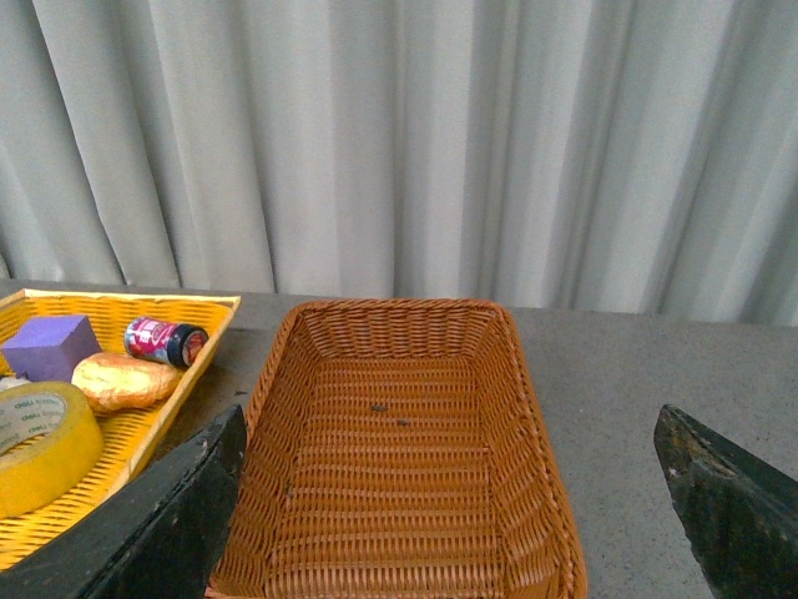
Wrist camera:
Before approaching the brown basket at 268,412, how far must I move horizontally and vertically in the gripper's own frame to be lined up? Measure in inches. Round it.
left by 5 inches; down by 9 inches
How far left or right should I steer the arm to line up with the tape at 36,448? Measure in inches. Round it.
left by 12 inches
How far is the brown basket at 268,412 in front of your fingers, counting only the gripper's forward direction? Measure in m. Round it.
0.24 metres
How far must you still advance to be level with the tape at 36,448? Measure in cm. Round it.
20 centimetres
